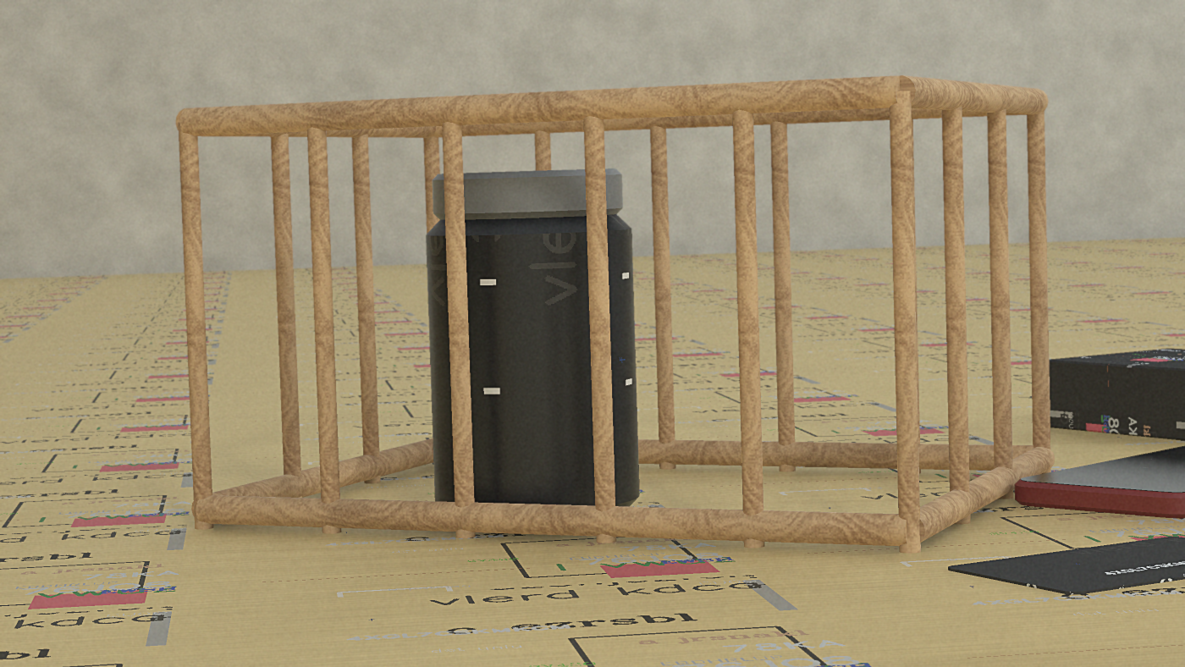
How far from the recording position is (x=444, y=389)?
78.6 cm

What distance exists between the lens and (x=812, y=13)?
3375mm

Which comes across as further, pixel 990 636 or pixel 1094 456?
pixel 1094 456

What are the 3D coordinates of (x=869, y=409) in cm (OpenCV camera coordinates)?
(12.9, 3.5, 113.2)

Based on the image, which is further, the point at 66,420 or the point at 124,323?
the point at 124,323

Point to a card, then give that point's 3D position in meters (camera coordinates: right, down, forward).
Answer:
[1089,567], at (0.137, 0.064, 0.667)

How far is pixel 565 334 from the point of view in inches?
30.40

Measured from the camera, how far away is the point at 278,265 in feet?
2.786

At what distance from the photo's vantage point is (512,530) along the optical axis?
75.5 centimetres

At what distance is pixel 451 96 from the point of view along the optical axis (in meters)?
0.754

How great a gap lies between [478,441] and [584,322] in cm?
5.1

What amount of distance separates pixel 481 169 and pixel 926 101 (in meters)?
2.626

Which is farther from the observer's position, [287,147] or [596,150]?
[287,147]

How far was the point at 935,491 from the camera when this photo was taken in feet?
2.752

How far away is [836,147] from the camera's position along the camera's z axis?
3391 millimetres

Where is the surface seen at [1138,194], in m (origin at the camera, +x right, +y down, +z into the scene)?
(0.780, -0.199, 3.457)

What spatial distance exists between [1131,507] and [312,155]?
28.3 centimetres

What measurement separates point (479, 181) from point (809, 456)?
197 millimetres
